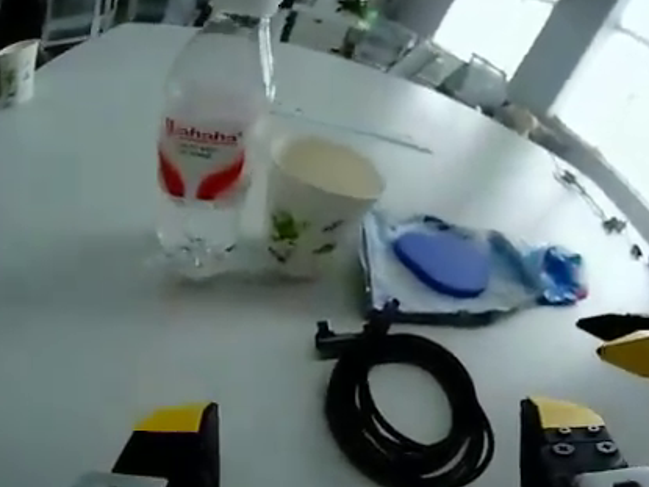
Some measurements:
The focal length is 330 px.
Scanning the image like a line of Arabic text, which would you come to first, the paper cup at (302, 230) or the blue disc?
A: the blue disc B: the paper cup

A

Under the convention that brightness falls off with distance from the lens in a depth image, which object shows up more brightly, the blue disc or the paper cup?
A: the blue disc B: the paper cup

B

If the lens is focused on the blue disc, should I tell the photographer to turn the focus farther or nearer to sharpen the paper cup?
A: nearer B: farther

A

